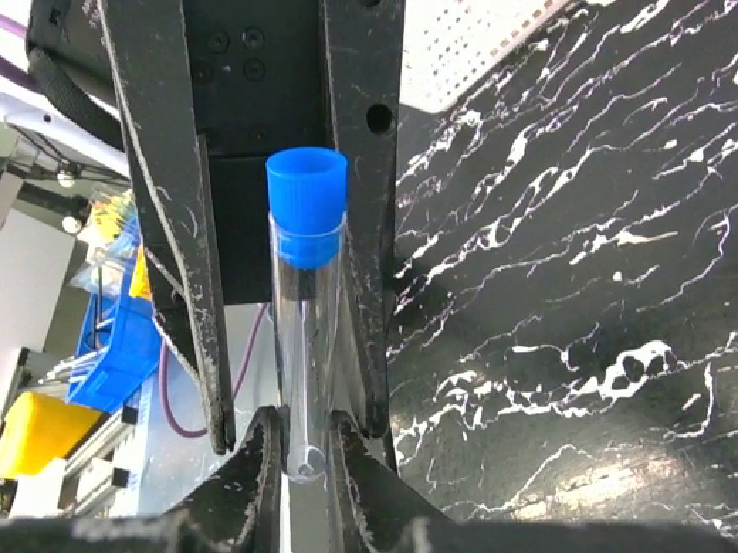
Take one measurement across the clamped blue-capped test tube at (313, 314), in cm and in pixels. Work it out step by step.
True size: about 1.3 cm
Edge pixels: (274, 314), (338, 314)
Apparent size = 338 - 274 = 64 px
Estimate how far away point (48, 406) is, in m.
1.862
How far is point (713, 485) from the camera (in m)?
0.264
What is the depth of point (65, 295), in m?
2.601
